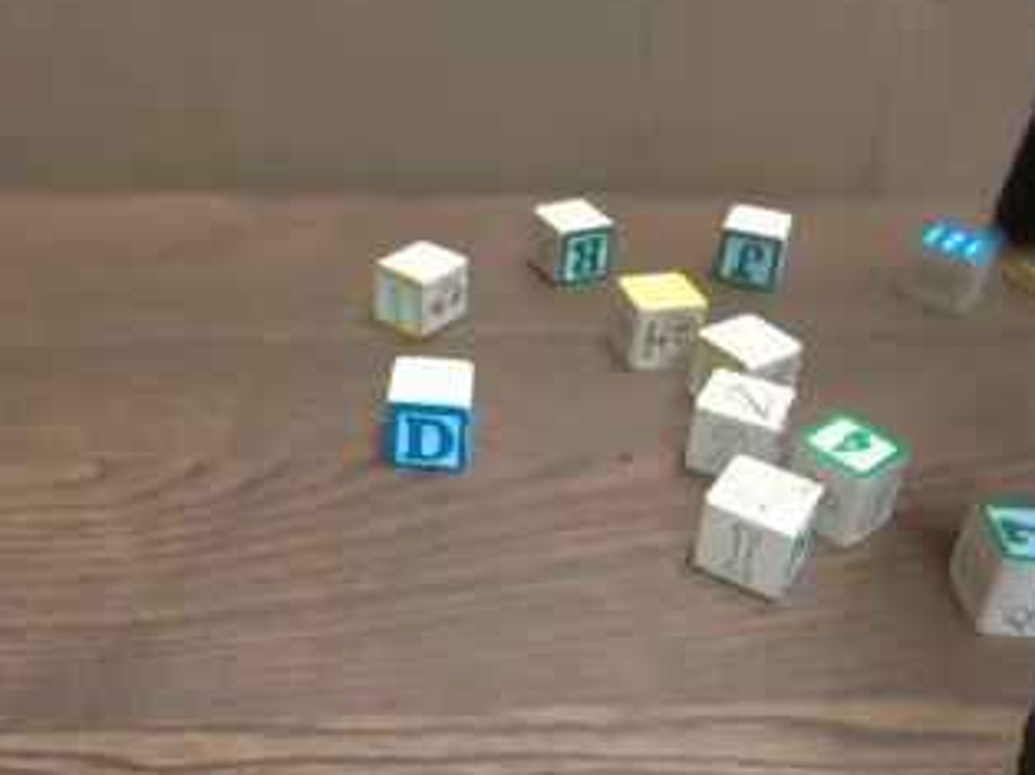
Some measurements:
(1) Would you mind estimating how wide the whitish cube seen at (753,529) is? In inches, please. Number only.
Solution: 1.2
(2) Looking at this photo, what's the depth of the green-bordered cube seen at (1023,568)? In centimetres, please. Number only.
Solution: 32.1
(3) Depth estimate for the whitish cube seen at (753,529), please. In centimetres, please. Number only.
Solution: 33.6
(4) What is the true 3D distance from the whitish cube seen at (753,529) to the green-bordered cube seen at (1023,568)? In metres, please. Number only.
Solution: 0.080
